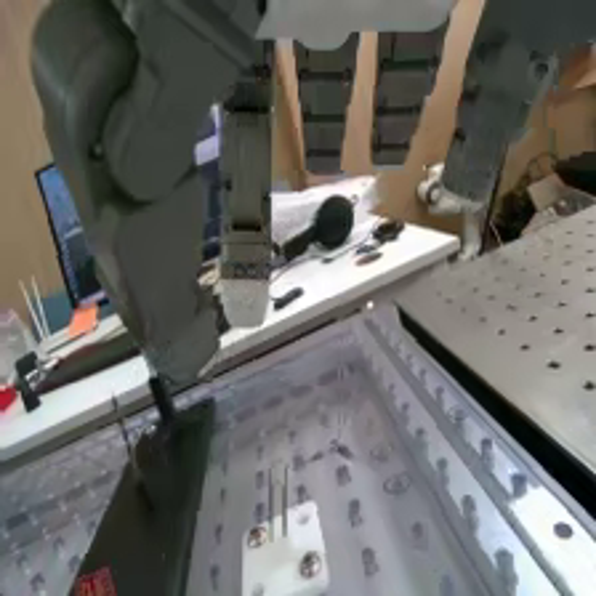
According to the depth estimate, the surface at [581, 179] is 78 inches from the camera.
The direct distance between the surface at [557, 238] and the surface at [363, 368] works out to 10 inches.
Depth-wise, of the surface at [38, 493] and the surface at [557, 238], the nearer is the surface at [38, 493].
